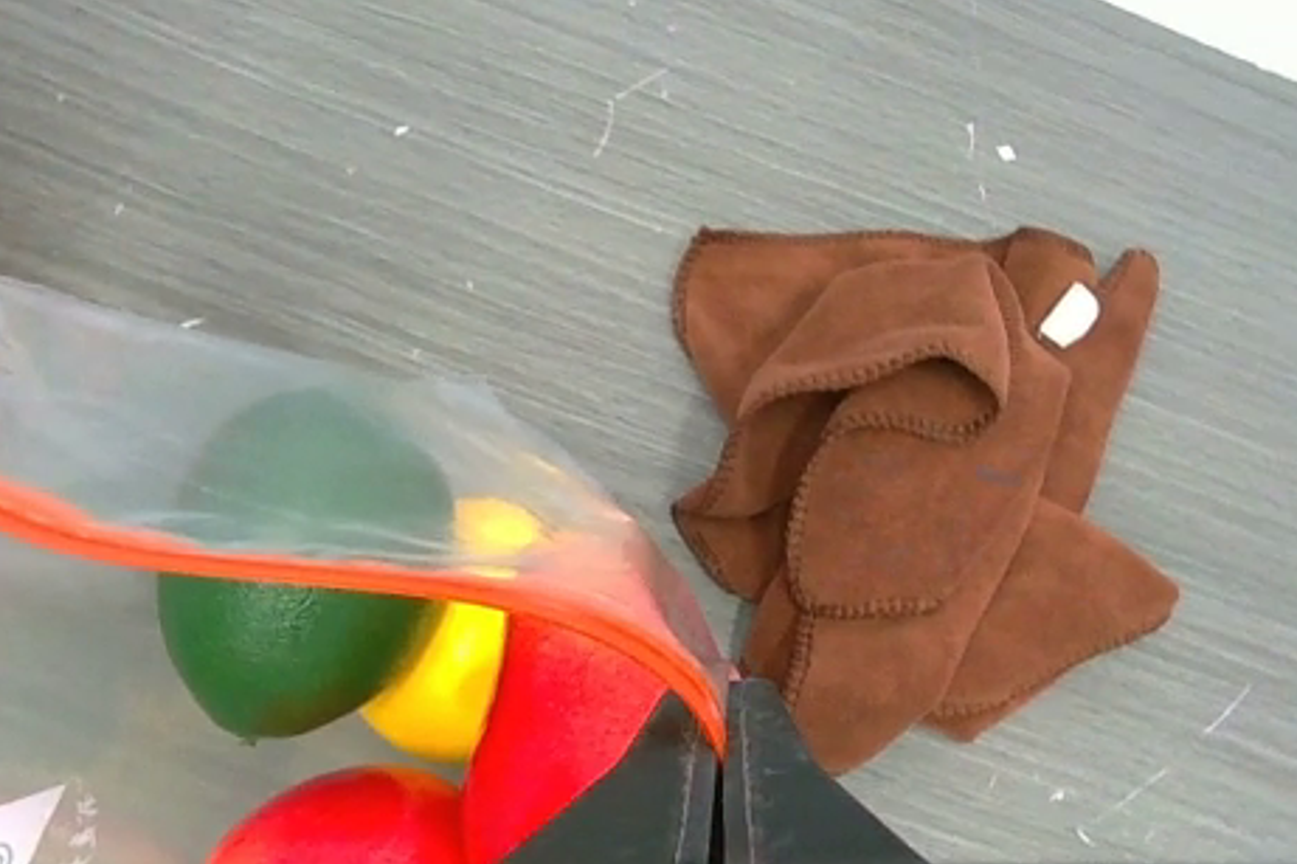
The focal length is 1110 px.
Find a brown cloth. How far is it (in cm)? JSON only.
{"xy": [893, 499], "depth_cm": 38.4}
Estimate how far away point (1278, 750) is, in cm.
43.5
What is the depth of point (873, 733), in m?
0.379
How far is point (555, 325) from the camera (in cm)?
43.9
